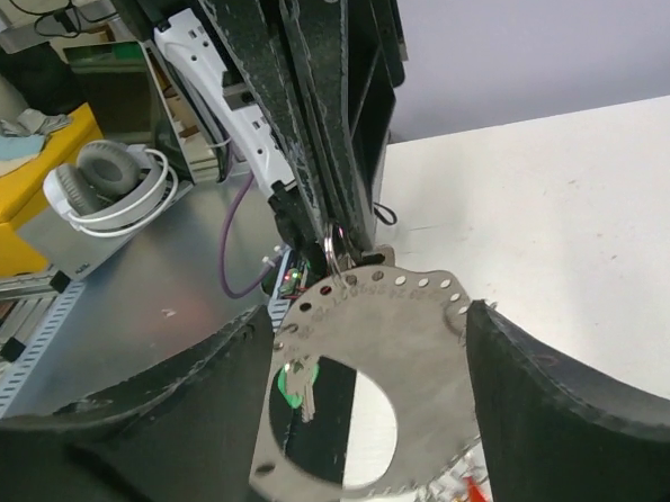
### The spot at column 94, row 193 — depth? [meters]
About 0.854 m

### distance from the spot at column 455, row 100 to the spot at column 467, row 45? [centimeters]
About 8.8 cm

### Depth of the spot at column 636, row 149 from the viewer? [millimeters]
About 591 mm

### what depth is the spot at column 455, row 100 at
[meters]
About 0.754 m

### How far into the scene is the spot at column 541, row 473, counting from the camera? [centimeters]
About 8.2 cm

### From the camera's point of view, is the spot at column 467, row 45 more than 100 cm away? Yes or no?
No

